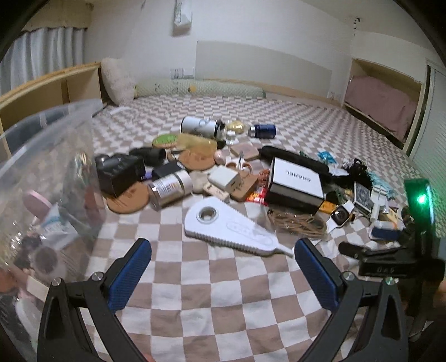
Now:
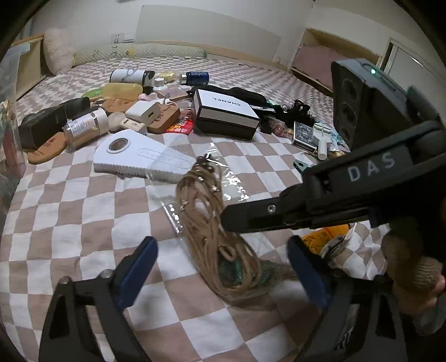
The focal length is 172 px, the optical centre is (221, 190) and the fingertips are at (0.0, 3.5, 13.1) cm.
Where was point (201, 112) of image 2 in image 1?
[272, 186]
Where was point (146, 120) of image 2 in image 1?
[229, 189]
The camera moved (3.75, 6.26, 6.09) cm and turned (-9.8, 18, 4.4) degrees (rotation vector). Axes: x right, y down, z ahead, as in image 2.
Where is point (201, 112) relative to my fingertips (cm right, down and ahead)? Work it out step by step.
Same point in image 1: (272, 186)
Lens distortion: too large to triangulate
Depth by eye ≈ 25.5 cm
Right of the camera ≈ -3.3 cm
Down from the camera ≈ -12.6 cm
Offset = (right, down, depth) − fingertips = (-3.3, -12.6, 25.5) − (0.0, 3.5, 13.1) = (-3.3, -16.1, 12.4) cm
Between the fingers? no
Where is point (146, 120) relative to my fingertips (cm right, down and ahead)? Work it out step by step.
Same point in image 1: (229, 189)
Lens distortion: too large to triangulate
Depth by eye ≈ 25.0 cm
Right of the camera ≈ -12.5 cm
Down from the camera ≈ -11.8 cm
Offset = (right, down, depth) − fingertips = (-12.5, -11.8, 25.0) − (0.0, 3.5, 13.1) = (-12.5, -15.3, 11.9) cm
Between the fingers? no
